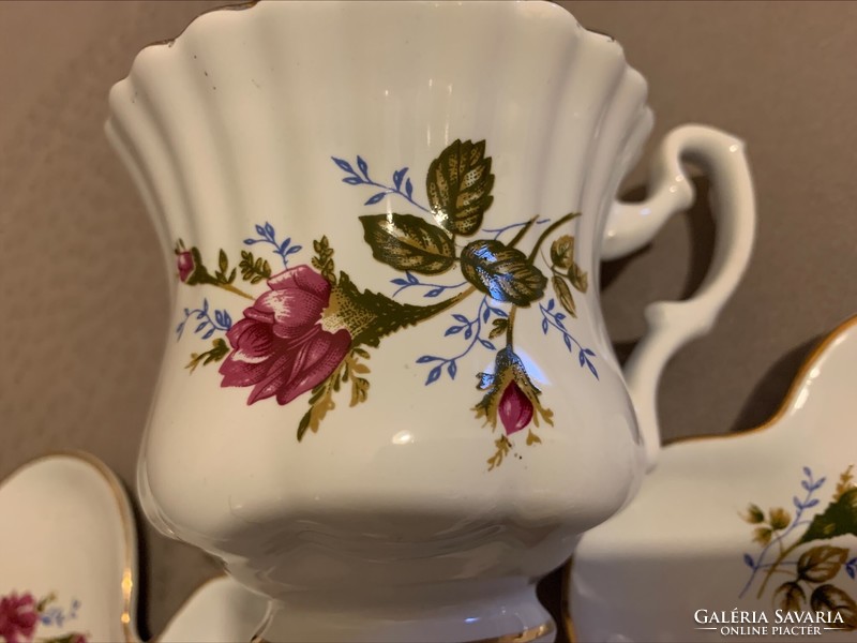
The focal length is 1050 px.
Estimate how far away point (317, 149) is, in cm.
13.3
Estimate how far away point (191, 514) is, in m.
0.13
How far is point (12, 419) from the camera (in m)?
0.20
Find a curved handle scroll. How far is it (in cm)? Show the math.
Position in the image: (724, 257)
Edges: (650, 466), (711, 129)
Size in the image = √((711 − 650)² + (466 − 129)²) = 342 px
True size ≈ 5.3 cm
Depth = focal length × true size ÷ size in the image = 1050 × 5.3 ÷ 342 = 16.3 cm
